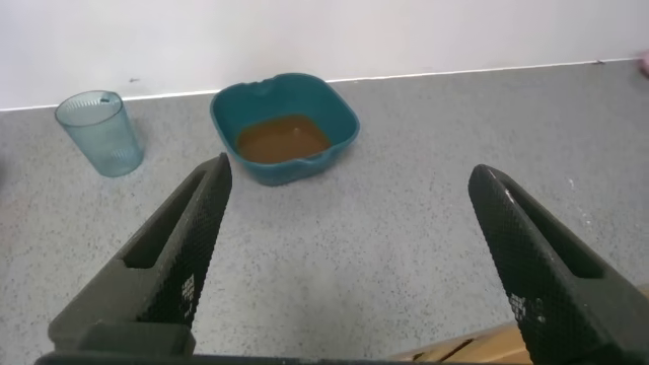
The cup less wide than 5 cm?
no
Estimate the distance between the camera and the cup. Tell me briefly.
About 44.8 cm from the camera.
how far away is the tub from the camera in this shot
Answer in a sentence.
I'd estimate 55.6 cm.
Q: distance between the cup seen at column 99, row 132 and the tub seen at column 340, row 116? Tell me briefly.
About 35.5 cm apart.
